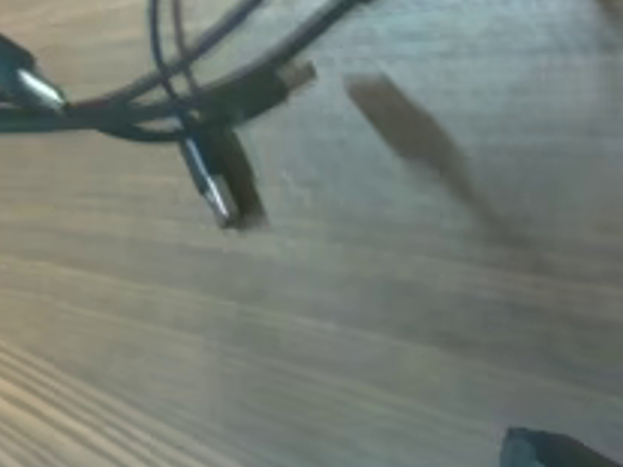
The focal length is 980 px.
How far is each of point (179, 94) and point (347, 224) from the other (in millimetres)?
76

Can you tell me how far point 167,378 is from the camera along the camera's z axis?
30.9 centimetres

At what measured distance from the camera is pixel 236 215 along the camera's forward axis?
0.929 feet

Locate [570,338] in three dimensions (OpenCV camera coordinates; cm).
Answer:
(4.8, 2.0, 21.5)

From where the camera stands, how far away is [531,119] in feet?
0.715

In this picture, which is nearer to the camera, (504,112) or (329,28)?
(504,112)

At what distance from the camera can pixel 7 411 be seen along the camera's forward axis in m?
0.386

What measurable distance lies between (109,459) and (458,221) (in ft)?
0.536

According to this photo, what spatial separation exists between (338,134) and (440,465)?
0.262 ft

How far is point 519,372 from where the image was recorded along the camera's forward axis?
224mm

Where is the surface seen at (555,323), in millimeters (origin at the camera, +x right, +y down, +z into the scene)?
(46, 17, 217)

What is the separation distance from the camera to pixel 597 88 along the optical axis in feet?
0.680

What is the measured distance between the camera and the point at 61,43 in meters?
0.347

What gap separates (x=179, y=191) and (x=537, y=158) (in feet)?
0.390

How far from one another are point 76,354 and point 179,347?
60 millimetres

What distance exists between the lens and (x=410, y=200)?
241 millimetres

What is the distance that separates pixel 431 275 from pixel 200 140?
0.086 m

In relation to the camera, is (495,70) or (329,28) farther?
(329,28)

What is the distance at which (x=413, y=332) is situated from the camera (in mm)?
242

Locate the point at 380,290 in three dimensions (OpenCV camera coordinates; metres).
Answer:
(0.015, 0.013, 0.248)
